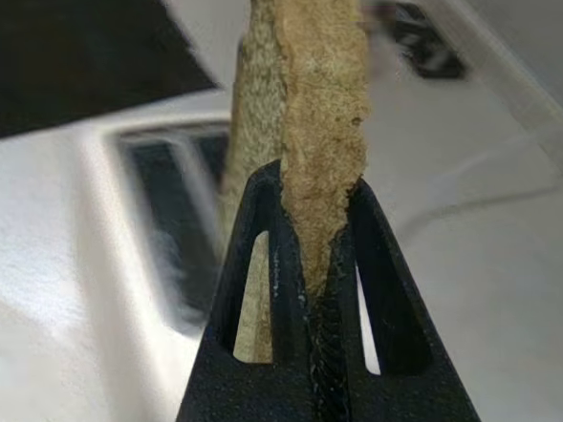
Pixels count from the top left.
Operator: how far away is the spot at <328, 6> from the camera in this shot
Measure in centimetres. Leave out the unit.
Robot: 10.0
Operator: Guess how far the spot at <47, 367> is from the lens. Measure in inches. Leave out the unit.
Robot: 16.7
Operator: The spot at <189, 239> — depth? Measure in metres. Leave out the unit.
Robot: 0.323
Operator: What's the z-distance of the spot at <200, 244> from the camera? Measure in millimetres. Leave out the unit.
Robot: 322
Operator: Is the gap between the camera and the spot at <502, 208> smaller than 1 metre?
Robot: yes
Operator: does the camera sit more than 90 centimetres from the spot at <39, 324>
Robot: no
